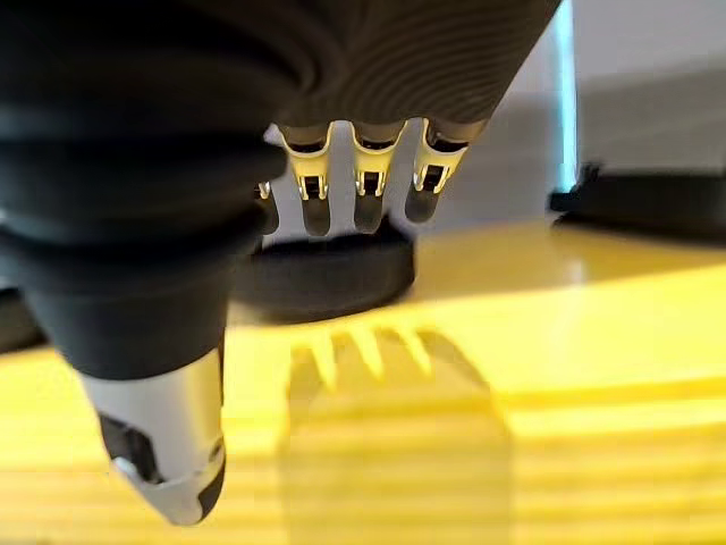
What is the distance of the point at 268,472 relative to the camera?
0.124 metres

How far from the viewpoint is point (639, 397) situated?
107 millimetres

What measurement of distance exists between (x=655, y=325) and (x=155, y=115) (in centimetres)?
16.8

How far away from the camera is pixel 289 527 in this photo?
0.409 feet

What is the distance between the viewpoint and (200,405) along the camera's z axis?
7.5 cm

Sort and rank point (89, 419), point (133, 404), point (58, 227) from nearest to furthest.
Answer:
point (58, 227), point (133, 404), point (89, 419)

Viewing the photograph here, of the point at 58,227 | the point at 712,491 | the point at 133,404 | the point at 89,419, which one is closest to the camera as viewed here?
the point at 58,227

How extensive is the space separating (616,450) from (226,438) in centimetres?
12.6

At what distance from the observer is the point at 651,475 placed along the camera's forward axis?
10.4cm

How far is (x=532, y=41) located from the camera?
0.240ft

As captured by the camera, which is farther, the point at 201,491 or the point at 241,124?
the point at 201,491

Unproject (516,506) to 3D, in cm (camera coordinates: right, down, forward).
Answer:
(5.3, 6.8, 11.1)

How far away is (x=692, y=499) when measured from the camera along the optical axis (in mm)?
103

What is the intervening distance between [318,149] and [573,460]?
14.2 cm

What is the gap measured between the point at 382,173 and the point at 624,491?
149 mm

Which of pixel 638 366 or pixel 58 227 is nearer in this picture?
pixel 58 227

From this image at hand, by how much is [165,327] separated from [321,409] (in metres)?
0.074

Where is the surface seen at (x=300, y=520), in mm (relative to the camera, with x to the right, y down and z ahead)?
(-16, 80, 124)

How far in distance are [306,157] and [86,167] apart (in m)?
0.118

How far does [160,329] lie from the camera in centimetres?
6.1

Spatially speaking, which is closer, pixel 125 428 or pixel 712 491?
pixel 125 428

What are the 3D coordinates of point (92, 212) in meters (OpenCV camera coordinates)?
(-0.033, -0.010, 0.046)

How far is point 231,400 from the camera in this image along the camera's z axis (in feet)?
0.463
